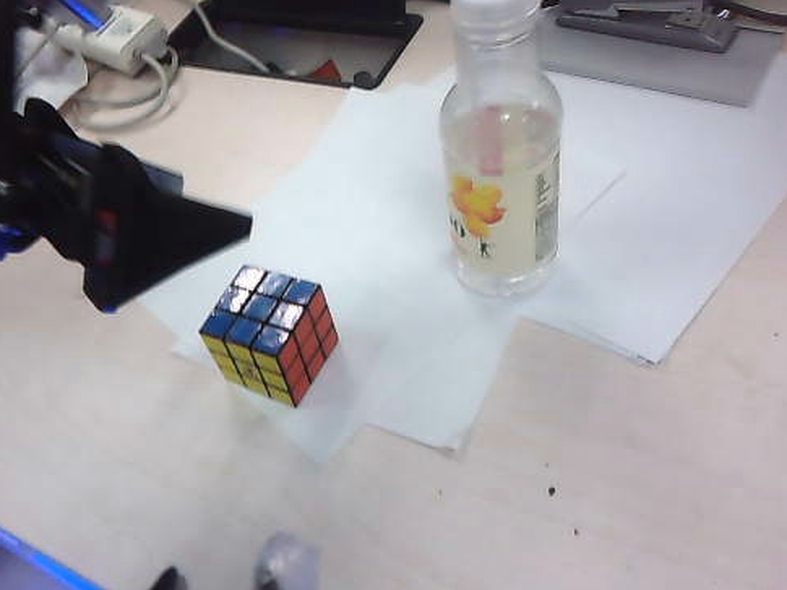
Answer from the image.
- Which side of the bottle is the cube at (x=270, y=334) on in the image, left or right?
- Left.
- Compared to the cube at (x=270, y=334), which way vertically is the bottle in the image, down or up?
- Up.
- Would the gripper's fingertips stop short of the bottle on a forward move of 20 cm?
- Yep.
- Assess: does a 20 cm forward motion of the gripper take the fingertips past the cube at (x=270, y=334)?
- Nope.
